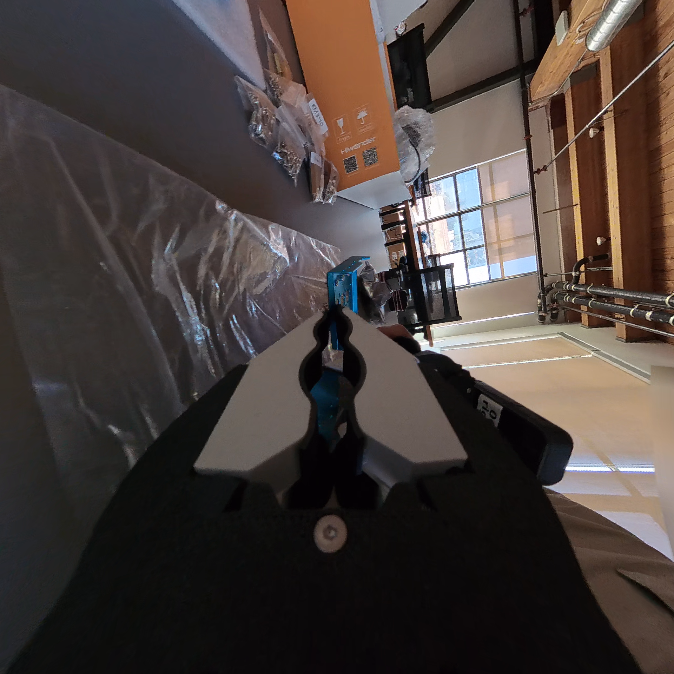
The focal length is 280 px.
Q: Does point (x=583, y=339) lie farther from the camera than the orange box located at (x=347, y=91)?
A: Yes
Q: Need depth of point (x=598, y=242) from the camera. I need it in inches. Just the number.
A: 164.8
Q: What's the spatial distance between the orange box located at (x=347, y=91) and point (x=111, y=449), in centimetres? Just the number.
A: 39.0
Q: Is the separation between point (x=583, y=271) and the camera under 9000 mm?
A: Yes
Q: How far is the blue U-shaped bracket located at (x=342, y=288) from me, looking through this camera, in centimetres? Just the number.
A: 14.7
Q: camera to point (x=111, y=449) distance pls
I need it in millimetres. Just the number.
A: 95
